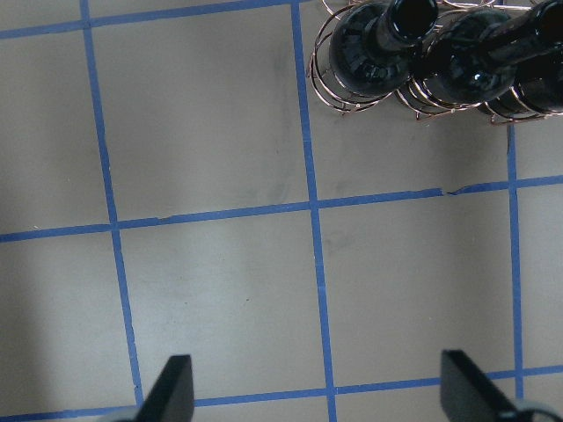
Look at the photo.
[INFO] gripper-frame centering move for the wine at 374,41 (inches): 2.0 to the right; 6.5 up
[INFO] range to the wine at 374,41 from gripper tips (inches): 8.7
